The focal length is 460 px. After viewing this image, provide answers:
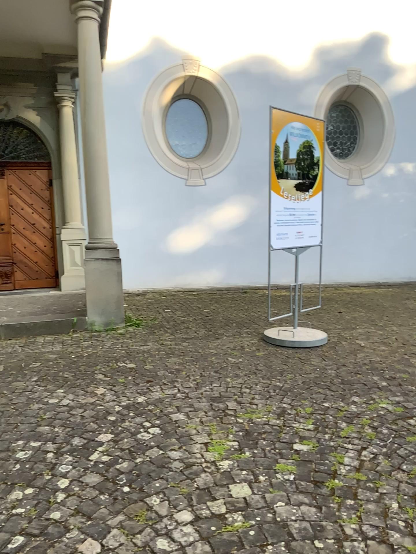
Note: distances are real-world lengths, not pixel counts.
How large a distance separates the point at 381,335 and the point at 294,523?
3205 mm

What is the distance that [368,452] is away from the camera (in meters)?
2.44

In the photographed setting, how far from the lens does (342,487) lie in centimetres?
215

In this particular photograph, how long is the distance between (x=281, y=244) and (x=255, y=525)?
3.11m

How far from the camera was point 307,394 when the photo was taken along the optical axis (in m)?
3.26

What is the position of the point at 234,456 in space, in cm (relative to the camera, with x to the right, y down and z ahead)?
(14, 97, 240)

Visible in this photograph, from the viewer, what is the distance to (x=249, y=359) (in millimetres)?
4016

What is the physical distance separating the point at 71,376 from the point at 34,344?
120 cm

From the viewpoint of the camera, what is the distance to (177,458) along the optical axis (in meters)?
2.38

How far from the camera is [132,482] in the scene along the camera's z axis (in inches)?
85.4

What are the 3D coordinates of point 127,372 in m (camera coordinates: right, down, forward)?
(-0.64, 0.81, 3.68)

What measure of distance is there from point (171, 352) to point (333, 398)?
5.20ft

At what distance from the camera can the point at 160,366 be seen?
12.6 ft

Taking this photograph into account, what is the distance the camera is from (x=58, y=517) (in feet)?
6.32

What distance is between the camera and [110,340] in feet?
15.3

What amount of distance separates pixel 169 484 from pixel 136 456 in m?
0.31

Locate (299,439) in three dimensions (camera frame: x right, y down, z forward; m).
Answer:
(0.52, 0.95, 2.59)
